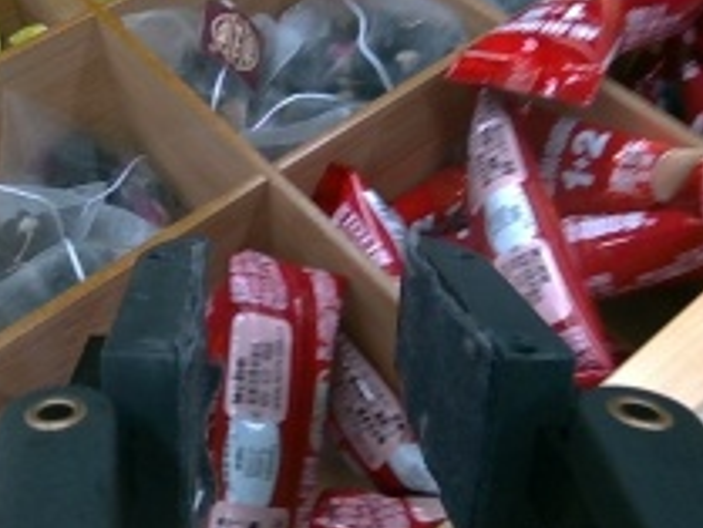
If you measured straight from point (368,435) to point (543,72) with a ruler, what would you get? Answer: About 7.6 centimetres
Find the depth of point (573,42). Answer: About 14.5 centimetres
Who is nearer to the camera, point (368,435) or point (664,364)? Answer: Point (664,364)
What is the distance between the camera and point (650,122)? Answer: About 15.5 centimetres
